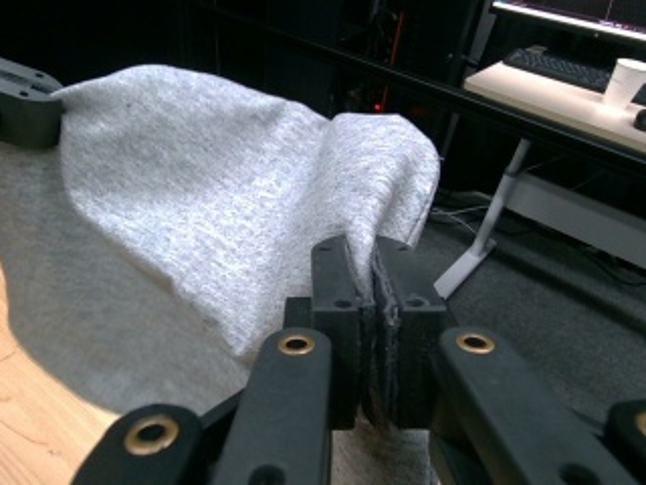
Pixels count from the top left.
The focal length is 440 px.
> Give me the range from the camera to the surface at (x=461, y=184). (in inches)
79.2in
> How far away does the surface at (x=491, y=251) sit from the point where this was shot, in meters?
1.726m
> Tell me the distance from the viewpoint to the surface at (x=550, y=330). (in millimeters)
1441mm
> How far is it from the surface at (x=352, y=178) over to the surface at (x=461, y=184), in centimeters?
199.8cm
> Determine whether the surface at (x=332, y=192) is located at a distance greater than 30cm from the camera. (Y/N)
N
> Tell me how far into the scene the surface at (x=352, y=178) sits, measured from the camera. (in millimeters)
131mm
